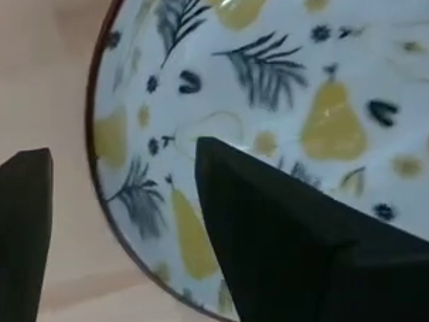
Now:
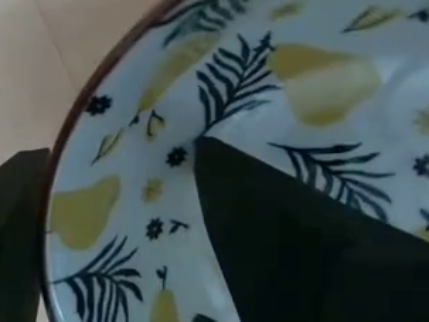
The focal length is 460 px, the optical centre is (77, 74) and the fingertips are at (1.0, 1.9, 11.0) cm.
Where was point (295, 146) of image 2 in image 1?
[231, 50]
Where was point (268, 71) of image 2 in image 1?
out of view
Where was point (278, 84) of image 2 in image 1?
[209, 4]
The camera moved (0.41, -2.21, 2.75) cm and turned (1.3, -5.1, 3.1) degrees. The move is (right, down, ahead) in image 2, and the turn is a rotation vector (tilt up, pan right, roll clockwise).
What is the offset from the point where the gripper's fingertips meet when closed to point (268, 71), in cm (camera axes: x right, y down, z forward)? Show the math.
In image 1: out of view, so can't triangulate
Depth by eye: about 10.3 cm
Right of the camera = (x - centre x) * depth / focal length = (268 - 77) * 10.3 / 460 = 4.3 cm
Down from the camera = (y - centre y) * depth / focal length = (71 - 74) * 10.3 / 460 = -0.1 cm
Offset = (right, down, depth) - fingertips = (4.3, -0.1, 10.3) - (1.0, 1.9, 11.0) = (3.3, -2.0, -0.7) cm
Between the fingers? no
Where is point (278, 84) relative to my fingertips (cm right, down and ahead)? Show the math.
In image 1: (209, 4)
Lens distortion: small
Corrected for the turn = (209, 4) rotated by (-1.3, 5.1, -3.1) degrees = (250, 4)
Shift in y = 4 - 84 = -80 px
Pixels from centre = 4 - 74 = -70 px
Depth = (focal length * move down - pixels from centre * move ahead) / shift = (460 * (-2.21) - (-70) * 2.75) / (-80) = (-1016.6 - (-192.5)) / (-80) = -824.1 / (-80) = 10.3 cm
Right of the camera = (x - centre x) * depth / focal length = (278 - 77) * 10.3 / 460 = 4.5 cm
Down from the camera = (y - centre y) * depth / focal length = (84 - 74) * 10.3 / 460 = 0.2 cm
Offset = (right, down, depth) - fingertips = (4.5, 0.2, 10.3) - (1.0, 1.9, 11.0) = (3.5, -1.7, -0.7) cm
Between the fingers? maybe
